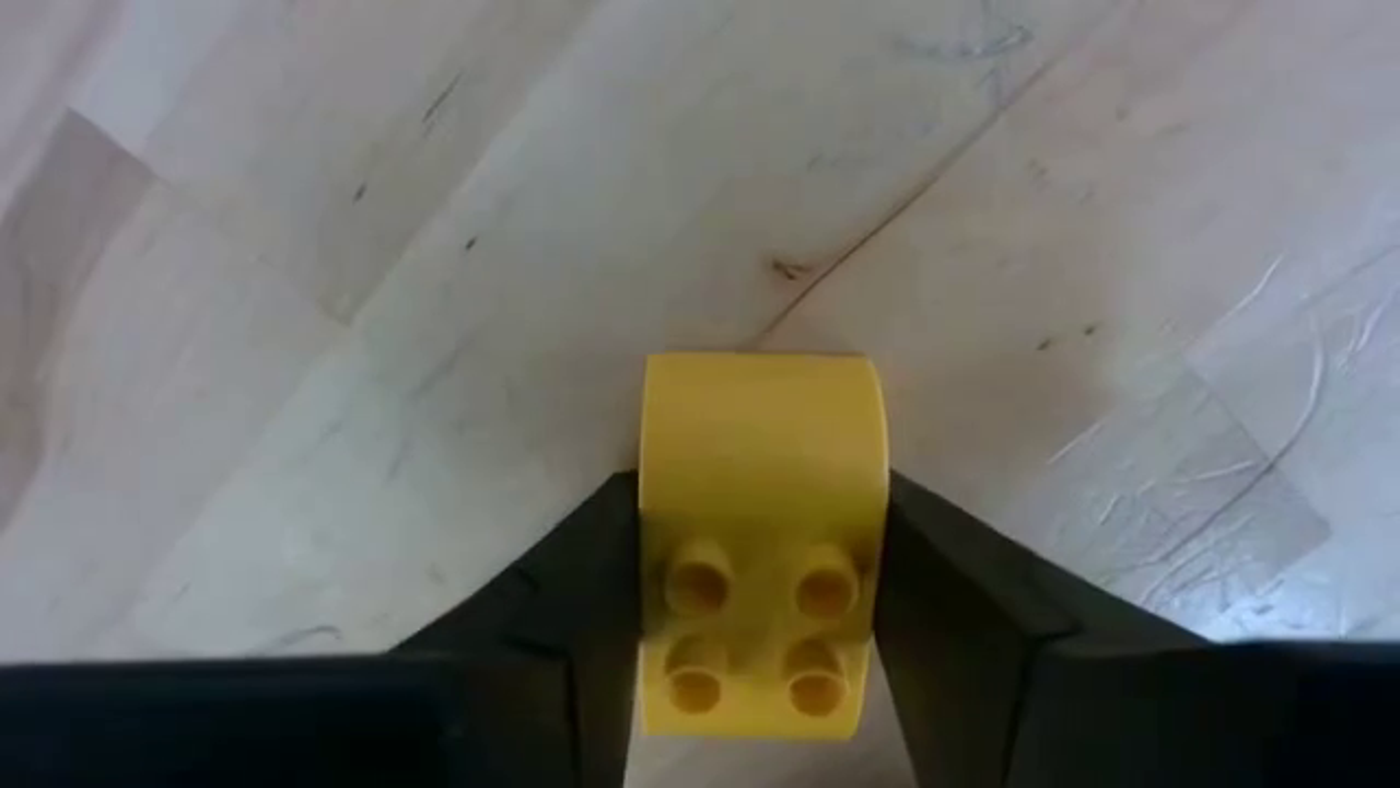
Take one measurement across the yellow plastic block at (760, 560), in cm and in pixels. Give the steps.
Actual size ≈ 5.3 cm
Endpoints: (755, 734), (767, 355)
Apparent size = √((767 − 755)² + (734 − 355)²) = 379 px
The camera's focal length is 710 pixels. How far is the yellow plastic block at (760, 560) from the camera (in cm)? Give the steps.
Distance = focal length × actual size / apparent size = 710 × 5.3 / 379 = 9.9 cm
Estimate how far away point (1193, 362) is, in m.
0.101
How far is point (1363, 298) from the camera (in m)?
0.097
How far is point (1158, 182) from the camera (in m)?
0.093
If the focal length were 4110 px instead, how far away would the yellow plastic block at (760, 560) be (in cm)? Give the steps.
Distance = focal length × actual size / apparent size = 4110 × 5.3 / 379 = 57.5 cm
